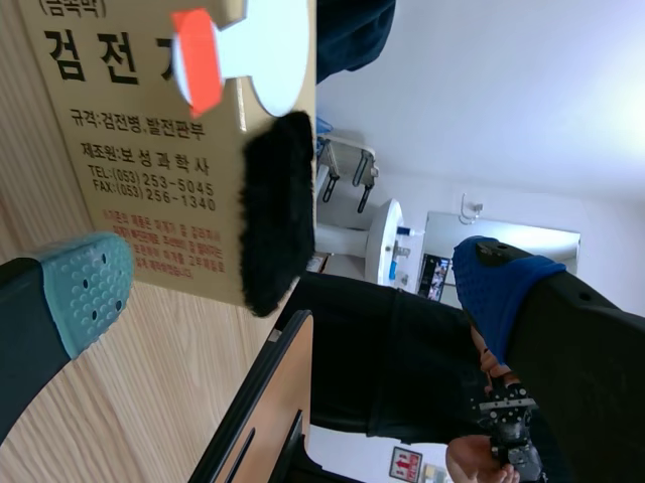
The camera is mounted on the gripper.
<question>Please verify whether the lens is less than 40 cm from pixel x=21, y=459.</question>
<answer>Yes.</answer>
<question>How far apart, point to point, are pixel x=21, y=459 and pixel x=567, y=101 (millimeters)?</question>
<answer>Approximately 1733 mm.</answer>
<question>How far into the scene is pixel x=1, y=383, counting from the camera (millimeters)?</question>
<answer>Approximately 75 mm.</answer>
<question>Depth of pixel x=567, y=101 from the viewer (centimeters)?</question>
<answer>Approximately 143.8 cm.</answer>
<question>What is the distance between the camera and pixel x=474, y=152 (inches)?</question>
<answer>Approximately 78.9 in.</answer>
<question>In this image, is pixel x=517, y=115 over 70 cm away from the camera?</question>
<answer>Yes.</answer>
